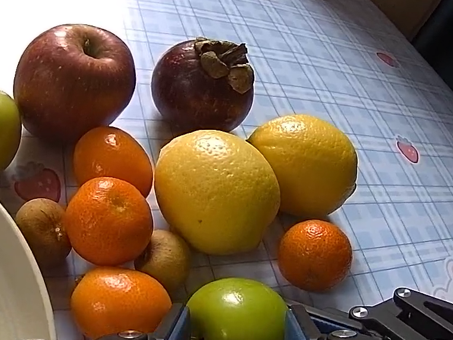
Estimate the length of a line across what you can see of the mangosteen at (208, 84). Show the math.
Actual size ≈ 5.5 cm
Endpoints: (150, 87), (253, 83)
Size in the image = sqrt((253 - 150)^2 + (87 - 83)^2) = 103 px
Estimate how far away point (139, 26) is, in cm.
29.7
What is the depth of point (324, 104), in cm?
32.7
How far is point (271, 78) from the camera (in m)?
0.32
